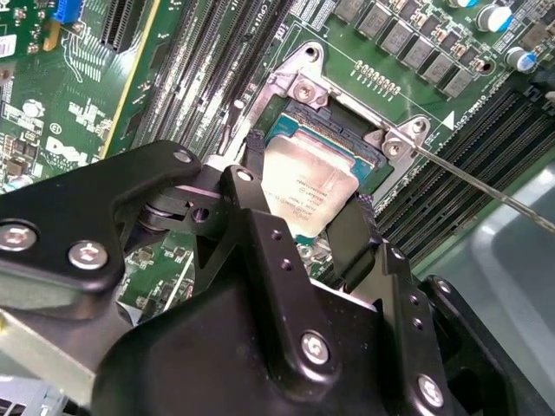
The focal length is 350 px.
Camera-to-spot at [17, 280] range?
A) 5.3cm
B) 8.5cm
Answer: A)
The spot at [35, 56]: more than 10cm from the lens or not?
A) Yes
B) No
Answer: A)
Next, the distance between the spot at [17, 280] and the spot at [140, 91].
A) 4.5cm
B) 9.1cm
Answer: B)
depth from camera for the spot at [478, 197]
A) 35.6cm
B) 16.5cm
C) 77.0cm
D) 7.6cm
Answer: B)
